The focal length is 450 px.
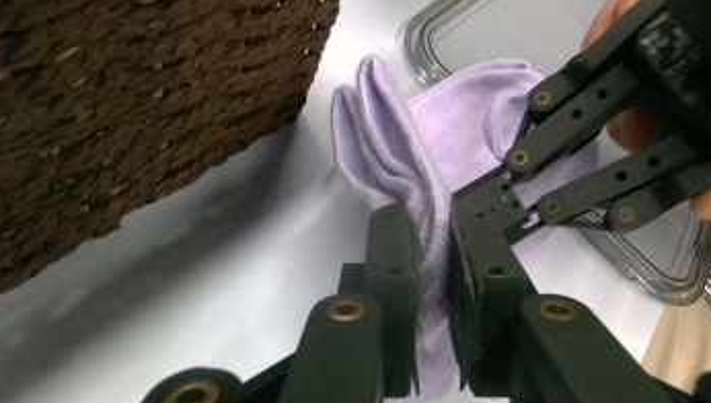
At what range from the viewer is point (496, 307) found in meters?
0.073

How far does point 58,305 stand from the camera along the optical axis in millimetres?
134

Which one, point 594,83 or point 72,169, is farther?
point 594,83

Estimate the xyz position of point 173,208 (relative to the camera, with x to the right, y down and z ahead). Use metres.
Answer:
(-0.062, 0.003, 0.156)

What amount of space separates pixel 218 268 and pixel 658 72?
0.155 metres

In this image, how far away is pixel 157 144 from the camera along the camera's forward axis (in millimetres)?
131

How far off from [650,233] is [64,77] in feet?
0.826

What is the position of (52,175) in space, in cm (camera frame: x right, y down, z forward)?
(-7.2, -0.6, 11.1)

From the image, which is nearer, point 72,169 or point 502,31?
point 72,169

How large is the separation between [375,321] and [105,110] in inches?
3.23

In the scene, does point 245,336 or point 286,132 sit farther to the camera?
point 286,132

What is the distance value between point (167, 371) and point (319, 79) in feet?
0.425

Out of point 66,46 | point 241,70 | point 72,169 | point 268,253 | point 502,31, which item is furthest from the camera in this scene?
point 502,31

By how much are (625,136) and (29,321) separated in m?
0.208

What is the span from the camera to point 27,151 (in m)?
0.100

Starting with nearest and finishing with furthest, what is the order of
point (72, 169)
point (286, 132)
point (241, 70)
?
point (72, 169)
point (241, 70)
point (286, 132)

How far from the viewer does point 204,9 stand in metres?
0.097

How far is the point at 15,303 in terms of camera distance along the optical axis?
13.2 centimetres

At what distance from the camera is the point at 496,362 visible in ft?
0.245

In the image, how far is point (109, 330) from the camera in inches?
5.34

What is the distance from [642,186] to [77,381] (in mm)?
178

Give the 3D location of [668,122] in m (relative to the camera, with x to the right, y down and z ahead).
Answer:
(0.103, -0.026, 0.139)

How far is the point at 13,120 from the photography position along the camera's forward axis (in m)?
0.087
